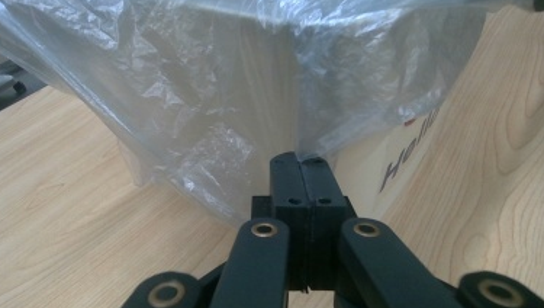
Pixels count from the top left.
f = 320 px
Pixel (36, 286) is at a depth of 19.6 cm.
The depth of pixel (361, 292) is 6.3 cm.
The photo places pixel (315, 272) at a depth of 8.3 cm.
Pixel (483, 39) is more remote from the camera than pixel (84, 249) by 11.7 cm.
Looking through the camera, pixel (434, 202) is about 20.5 cm away.
From the viewpoint of this photo, pixel (390, 218) is 20.0 cm away.
